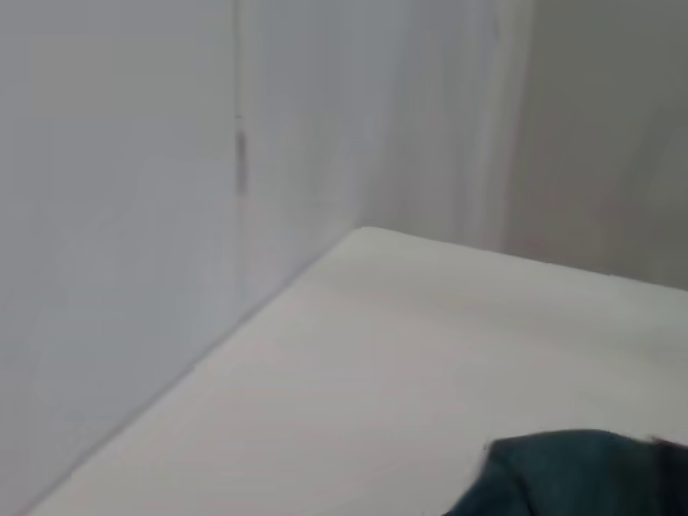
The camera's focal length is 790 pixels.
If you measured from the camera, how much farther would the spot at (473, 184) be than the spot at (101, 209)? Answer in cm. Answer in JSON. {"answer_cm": 78.9}
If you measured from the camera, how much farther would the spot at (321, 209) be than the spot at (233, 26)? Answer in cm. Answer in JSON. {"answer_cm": 18.8}
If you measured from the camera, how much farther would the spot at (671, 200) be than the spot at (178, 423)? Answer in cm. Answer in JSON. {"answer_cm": 100.0}
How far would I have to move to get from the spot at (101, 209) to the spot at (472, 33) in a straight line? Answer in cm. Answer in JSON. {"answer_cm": 70.1}
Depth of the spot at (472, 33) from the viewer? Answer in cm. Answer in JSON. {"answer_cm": 98.1}
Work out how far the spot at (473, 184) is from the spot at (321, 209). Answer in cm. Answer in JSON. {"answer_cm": 57.0}
